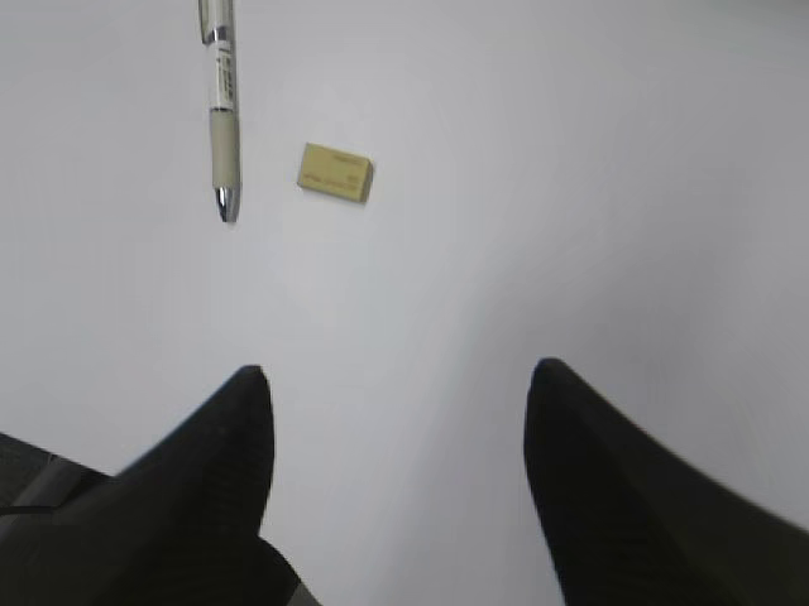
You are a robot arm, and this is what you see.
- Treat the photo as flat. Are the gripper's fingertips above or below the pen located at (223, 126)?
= Below
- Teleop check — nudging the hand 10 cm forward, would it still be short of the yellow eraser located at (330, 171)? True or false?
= True
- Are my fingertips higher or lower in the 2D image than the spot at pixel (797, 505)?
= Higher
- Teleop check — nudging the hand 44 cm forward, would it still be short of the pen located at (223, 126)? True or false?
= False
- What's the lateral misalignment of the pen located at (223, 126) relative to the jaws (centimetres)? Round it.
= left by 8
